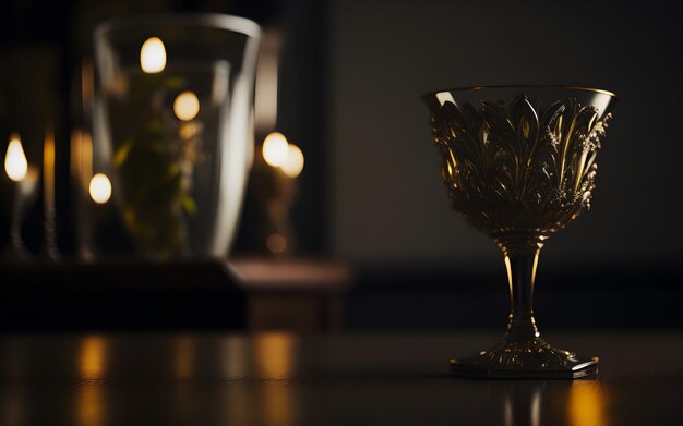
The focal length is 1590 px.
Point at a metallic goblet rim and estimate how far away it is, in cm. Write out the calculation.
Position in the image: (518, 86)
Endpoints: (422, 95), (614, 93)
Span in pixels = √((614 - 422)² + (95 - 93)²) = 192 px
Actual span ≈ 10.1 cm
Depth = focal length · actual span / span in pixels = 1590 · 10.1 / 192 = 83.6 cm
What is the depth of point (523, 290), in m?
0.86
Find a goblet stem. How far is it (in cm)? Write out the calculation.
Position in the image: (522, 294)
Endpoints: (522, 253), (522, 339)
Span in pixels = 339 - 253 = 86 px
Actual span ≈ 4.7 cm
Depth = focal length · actual span / span in pixels = 1590 · 4.7 / 86 = 86.9 cm
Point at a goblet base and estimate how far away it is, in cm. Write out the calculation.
Position in the image: (525, 362)
Endpoints: (451, 361), (597, 363)
Span in pixels = √((597 - 451)² + (363 - 361)²) = 146 px
Actual span ≈ 7.7 cm
Depth = focal length · actual span / span in pixels = 1590 · 7.7 / 146 = 83.9 cm
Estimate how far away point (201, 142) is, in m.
1.61
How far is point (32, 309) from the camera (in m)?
1.66
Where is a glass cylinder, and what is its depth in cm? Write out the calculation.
Position in the image: (177, 128)
Endpoints: (175, 16), (179, 256)
Span in pixels = √((179 - 175)² + (256 - 16)²) = 240 px
Actual span ≈ 24.4 cm
Depth = focal length · actual span / span in pixels = 1590 · 24.4 / 240 = 161.7 cm
